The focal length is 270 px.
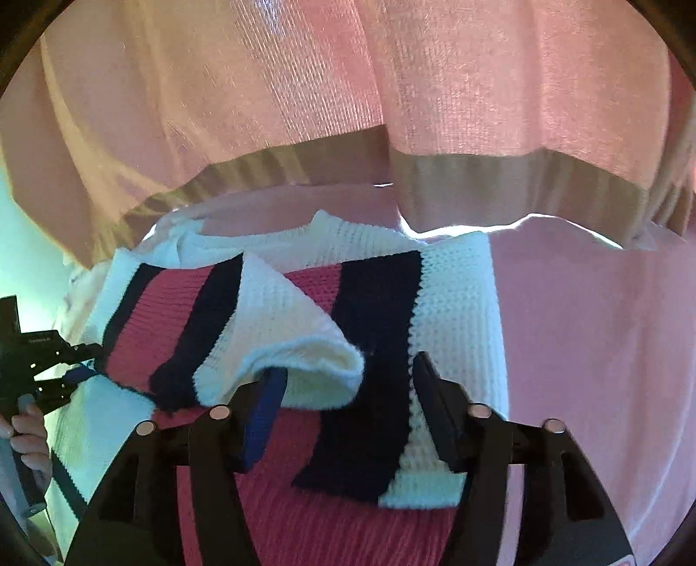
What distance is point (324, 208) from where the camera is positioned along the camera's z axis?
29.4cm

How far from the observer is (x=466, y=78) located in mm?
115

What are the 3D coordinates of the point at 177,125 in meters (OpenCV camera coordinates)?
(-0.185, -0.187, 0.226)

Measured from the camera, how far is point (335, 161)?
256mm

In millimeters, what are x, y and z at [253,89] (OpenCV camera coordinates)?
(-80, -189, 196)

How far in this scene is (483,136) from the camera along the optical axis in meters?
0.144

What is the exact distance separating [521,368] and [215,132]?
355mm

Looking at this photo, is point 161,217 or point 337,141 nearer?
point 337,141

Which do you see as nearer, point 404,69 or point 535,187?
point 404,69

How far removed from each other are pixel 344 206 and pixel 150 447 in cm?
28.0

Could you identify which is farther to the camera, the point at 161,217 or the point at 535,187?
the point at 161,217

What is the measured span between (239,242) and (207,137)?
5.27 inches

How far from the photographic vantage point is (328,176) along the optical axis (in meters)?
0.273

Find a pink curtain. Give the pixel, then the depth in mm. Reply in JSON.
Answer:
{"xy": [348, 87], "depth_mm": 187}

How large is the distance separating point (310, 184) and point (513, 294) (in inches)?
9.22

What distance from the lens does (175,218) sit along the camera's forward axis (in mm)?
356

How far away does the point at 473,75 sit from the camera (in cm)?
11.2

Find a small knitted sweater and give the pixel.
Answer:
(374,305)

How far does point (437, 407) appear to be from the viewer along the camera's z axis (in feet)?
0.271
